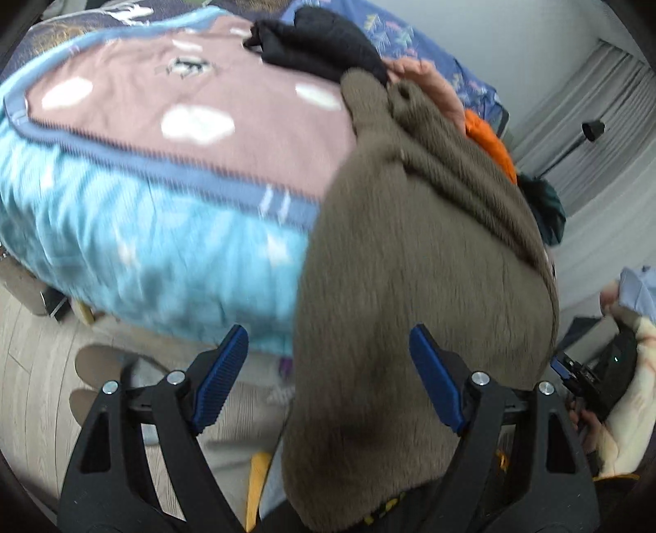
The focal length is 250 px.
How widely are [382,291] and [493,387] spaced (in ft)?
0.31

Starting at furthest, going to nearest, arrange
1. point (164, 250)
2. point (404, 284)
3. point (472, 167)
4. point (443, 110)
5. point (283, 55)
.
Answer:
point (443, 110)
point (283, 55)
point (472, 167)
point (404, 284)
point (164, 250)

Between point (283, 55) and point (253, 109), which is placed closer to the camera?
point (253, 109)

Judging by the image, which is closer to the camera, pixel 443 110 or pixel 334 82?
pixel 334 82

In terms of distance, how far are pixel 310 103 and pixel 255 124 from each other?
0.356 ft

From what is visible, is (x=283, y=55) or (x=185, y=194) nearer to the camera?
(x=185, y=194)

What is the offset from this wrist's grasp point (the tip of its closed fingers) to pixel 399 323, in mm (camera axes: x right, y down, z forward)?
(44, 4, 18)

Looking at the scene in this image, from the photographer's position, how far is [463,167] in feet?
0.77

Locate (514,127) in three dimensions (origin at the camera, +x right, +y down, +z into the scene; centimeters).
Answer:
(144.9, -103.9, 135.3)

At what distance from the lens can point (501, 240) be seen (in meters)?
0.29

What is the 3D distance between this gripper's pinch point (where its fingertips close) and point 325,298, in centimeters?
1.5

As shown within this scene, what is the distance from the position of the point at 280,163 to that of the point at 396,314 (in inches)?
5.62

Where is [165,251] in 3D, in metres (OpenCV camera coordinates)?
(-0.092, -0.005, 0.122)

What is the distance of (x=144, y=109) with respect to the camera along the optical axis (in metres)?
0.16

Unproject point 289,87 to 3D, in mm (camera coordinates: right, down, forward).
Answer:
(-55, -240, 289)

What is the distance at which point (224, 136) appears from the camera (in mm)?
184

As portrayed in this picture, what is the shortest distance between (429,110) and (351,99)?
0.387 feet

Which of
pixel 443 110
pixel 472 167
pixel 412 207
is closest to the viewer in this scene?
pixel 412 207

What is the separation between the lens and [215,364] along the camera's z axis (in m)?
0.08

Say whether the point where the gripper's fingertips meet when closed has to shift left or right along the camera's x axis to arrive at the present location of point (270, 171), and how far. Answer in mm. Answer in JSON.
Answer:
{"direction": "left", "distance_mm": 44}

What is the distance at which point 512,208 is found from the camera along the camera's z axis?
0.28 m

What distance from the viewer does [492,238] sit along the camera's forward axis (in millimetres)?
279

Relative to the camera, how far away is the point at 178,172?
0.470 ft

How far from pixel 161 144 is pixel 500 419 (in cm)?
24.4

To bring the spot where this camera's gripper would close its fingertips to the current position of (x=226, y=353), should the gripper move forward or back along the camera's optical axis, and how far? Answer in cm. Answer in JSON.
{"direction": "back", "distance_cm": 4.0}

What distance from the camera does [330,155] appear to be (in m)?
0.22

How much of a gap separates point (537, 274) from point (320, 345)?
444 millimetres
